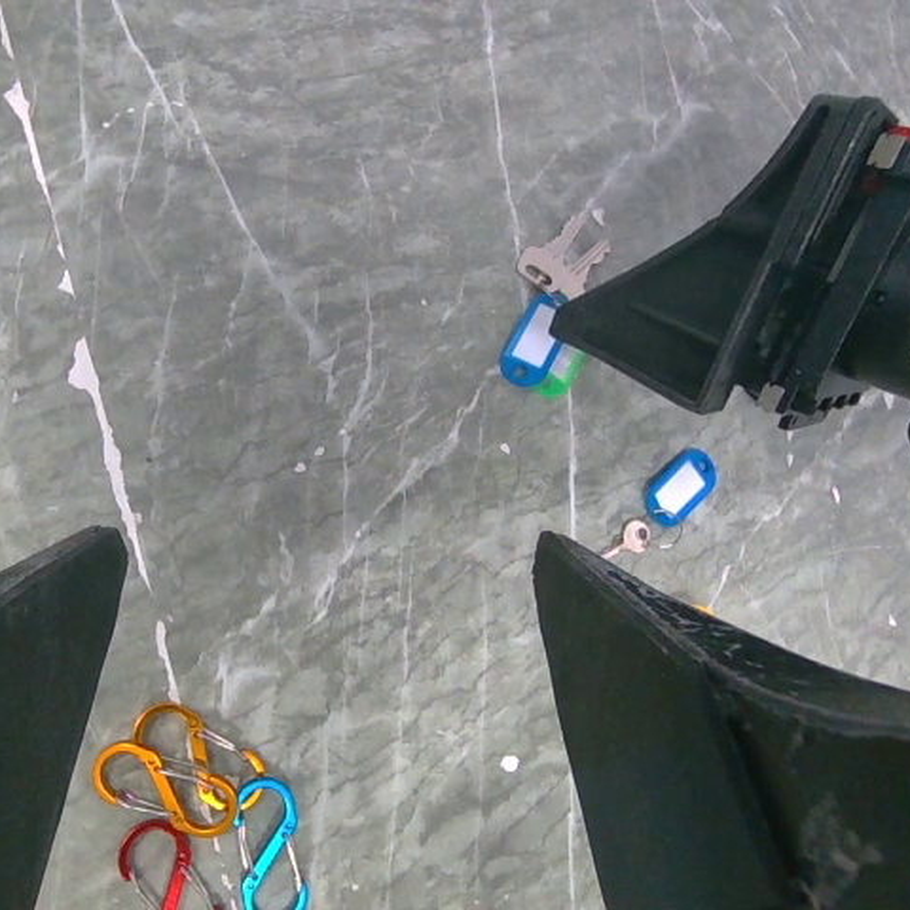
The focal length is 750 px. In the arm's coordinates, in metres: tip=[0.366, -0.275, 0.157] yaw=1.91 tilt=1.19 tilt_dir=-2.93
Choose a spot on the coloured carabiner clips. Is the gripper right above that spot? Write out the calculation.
Coloured carabiner clips: pixel (198, 806)
Going straight down, the gripper lands at: (248, 615)
Error right in the picture ≈ -0.015 m
Error up in the picture ≈ -0.067 m
Picture right, in the arm's axes = (cos(yaw), sin(yaw)) = (cos(1.91), sin(1.91)) = (-0.333, 0.943)
Picture up, in the arm's axes = (-sin(yaw), cos(yaw)) = (-0.943, -0.333)
Move = error right × picture right + error up × picture up = -0.015 × (-0.333, 0.943) + (-0.067) × (-0.943, -0.333) = (0.068, 0.008) m
Goal = tip + move = (0.366, -0.275) + (0.068, 0.008) = (0.434, -0.267) m
Length of the move = √(0.068² + 0.008²) = 0.068 m
Lined up (within 0.02 m)? 0.068 ≥ 0.02, so no
